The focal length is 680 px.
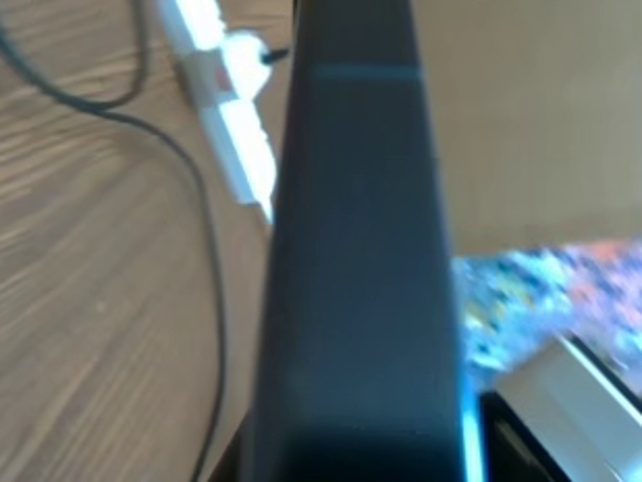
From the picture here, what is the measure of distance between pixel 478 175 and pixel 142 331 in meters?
0.622

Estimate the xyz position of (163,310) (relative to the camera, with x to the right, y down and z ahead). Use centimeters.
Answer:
(-11.5, 5.0, 49.0)

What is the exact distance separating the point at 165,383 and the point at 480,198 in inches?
24.25

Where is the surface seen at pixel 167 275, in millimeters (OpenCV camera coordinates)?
(-115, 25, 502)

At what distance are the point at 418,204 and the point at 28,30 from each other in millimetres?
399

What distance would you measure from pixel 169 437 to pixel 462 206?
0.623 metres

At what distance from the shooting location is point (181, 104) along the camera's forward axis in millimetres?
552

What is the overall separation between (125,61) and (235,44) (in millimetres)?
103

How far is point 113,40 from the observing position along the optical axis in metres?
0.471

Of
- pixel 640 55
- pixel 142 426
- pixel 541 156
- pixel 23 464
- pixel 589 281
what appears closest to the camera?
pixel 23 464

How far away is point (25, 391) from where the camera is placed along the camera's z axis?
1.181 feet

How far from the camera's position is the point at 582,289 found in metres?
1.003

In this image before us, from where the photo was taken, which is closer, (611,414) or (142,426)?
(611,414)

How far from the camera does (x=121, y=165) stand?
0.464 meters

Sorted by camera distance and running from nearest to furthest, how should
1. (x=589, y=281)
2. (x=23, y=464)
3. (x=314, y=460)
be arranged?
(x=314, y=460) < (x=23, y=464) < (x=589, y=281)

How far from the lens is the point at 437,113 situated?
933mm

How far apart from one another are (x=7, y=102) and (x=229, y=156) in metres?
0.247

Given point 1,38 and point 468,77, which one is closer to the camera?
point 1,38

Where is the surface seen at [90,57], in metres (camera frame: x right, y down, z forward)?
(-0.157, -0.125, 0.446)

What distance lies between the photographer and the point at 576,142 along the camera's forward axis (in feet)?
2.964

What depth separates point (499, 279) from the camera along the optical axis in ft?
3.375

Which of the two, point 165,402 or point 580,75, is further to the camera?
point 580,75

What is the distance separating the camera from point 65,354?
390 mm
